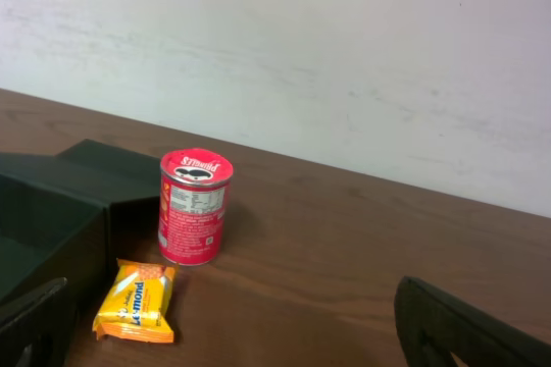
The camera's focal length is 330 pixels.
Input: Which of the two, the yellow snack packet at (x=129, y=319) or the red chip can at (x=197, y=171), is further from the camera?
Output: The red chip can
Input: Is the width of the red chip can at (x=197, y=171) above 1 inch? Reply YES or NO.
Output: YES
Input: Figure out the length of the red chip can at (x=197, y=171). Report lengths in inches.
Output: About 4.7 inches
